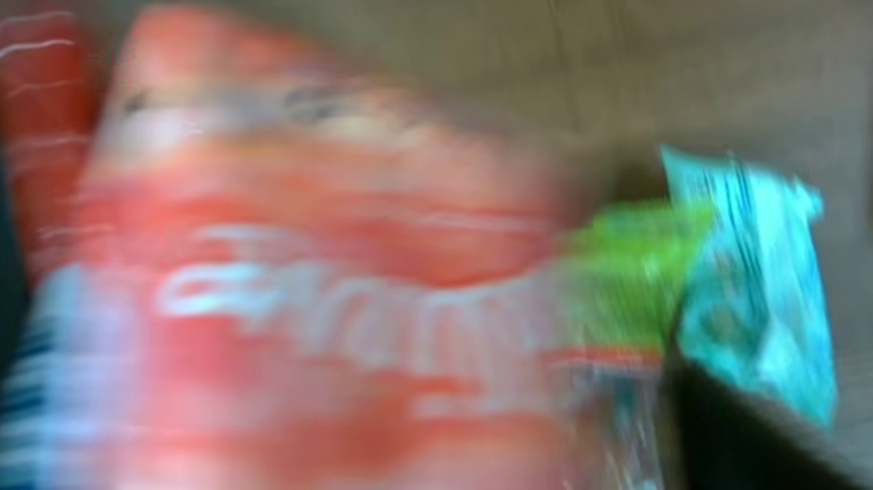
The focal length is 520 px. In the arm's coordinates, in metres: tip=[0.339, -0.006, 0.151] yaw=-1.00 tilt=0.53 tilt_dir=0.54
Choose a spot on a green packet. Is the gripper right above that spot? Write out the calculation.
Green packet: at (635, 249)
Spot straight below the gripper: (481, 299)
Gap right in the image ≈ 0.069 m
Gap up in the image ≈ 0.024 m
Image right, in the arm's axes = (cos(yaw), sin(yaw)) = (cos(-1.00), sin(-1.00)) = (0.540, -0.841)
Image up, in the arm's axes = (-sin(yaw), cos(yaw)) = (0.841, 0.540)
Move = gap right * image right + gap up * image up = 0.069 * (0.540, -0.841) + 0.024 * (0.841, 0.540) = (0.057, -0.045) m
Target = tip + move = (0.339, -0.006) + (0.057, -0.045) = (0.396, -0.051) m
Distance to move = sqrt(0.057^2 + (-0.045)^2) = 0.073 m
Lined up (within 0.02 m)? 0.073 >= 0.02, so no
